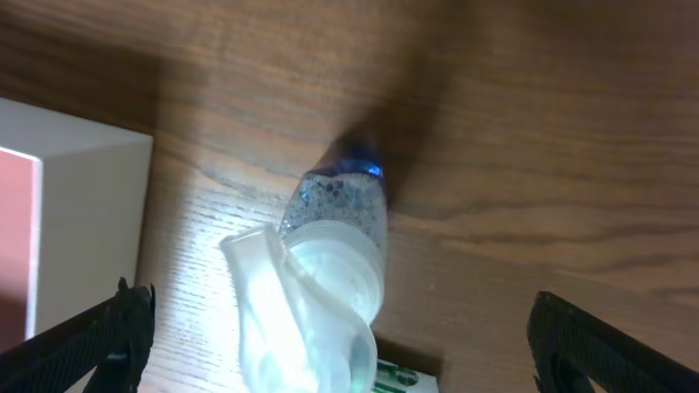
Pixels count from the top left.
(1) In gripper-forward terms, how far away is the bottle at x=326, y=245 from the tips? I need it in centimeters. Return JSON.
Solution: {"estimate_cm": 4}
